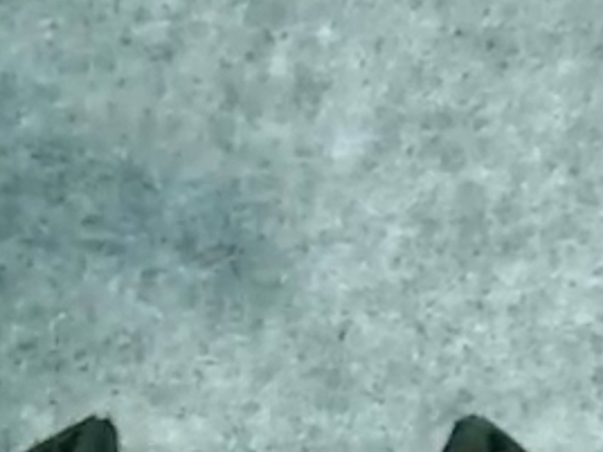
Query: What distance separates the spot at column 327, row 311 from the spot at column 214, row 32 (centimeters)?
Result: 4.5 centimeters
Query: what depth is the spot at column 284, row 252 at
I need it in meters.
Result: 0.153 meters
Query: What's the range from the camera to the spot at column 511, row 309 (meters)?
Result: 0.158 meters
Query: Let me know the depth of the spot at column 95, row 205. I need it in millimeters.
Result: 149 millimeters
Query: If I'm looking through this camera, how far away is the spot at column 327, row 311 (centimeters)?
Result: 15.5 centimeters
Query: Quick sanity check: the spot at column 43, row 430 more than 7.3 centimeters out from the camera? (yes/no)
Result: yes
